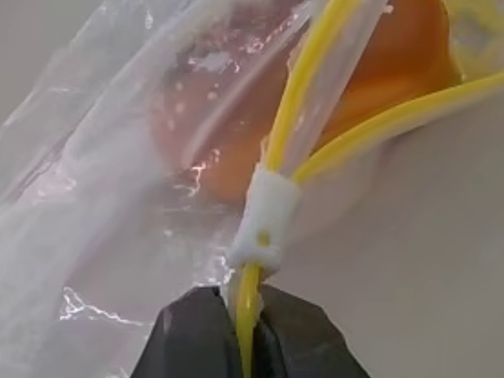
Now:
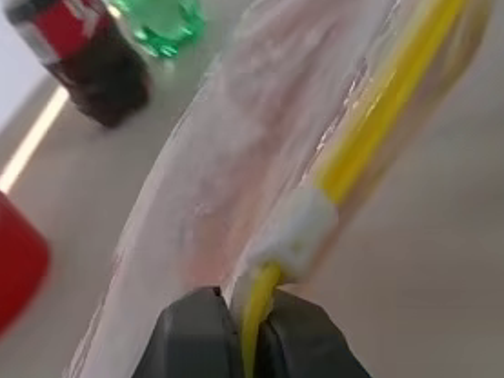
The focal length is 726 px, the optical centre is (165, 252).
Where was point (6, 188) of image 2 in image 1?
out of view
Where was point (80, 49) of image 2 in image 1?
out of view
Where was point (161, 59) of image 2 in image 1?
out of view
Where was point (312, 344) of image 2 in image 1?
on the gripper
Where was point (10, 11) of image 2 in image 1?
out of view
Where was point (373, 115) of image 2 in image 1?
moved
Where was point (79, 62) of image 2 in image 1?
out of view
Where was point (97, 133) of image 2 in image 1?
out of view
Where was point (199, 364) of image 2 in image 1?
on the gripper
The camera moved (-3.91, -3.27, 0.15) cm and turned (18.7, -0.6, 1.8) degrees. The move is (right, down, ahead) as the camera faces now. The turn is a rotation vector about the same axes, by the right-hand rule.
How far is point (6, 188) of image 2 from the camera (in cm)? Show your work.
Same point in image 1: out of view, so can't triangulate
Depth ≈ 57.2 cm
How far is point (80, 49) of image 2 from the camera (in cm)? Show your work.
Same point in image 1: out of view, so can't triangulate
Depth ≈ 49.4 cm
